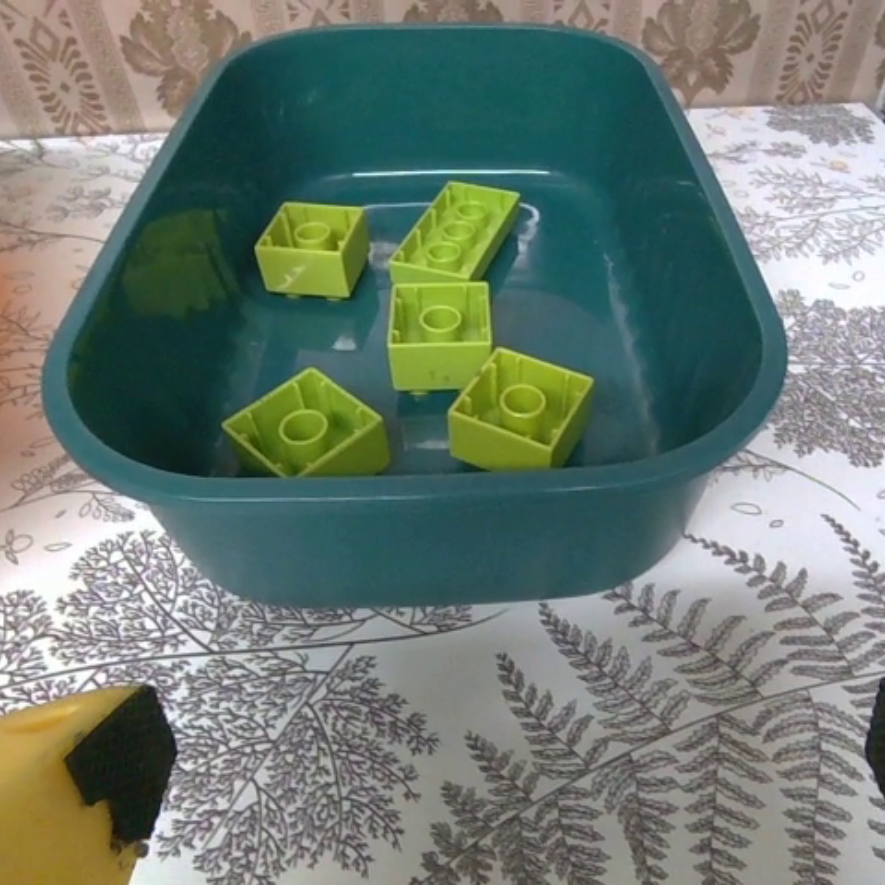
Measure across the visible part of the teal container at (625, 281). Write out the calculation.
True size ≈ 16.3 cm
Opposite edges: (67, 316), (777, 316)
Size in pixels = 777 - 67 = 710 px
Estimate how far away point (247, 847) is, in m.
0.150
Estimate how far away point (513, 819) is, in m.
0.155
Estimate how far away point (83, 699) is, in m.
0.083
